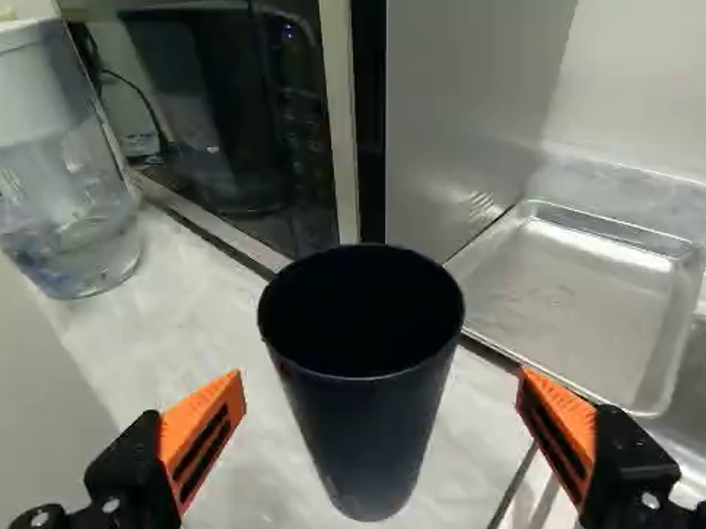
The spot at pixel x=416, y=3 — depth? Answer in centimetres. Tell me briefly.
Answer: It's about 21.7 centimetres away.
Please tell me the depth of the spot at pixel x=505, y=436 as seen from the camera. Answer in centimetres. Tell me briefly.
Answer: About 25.5 centimetres.
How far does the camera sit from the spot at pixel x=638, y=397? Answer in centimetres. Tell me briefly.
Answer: Roughly 25.9 centimetres.
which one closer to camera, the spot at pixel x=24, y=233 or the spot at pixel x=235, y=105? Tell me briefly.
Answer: The spot at pixel x=235, y=105 is closer.
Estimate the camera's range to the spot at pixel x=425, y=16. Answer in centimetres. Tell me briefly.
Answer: Somewhere near 22.7 centimetres.
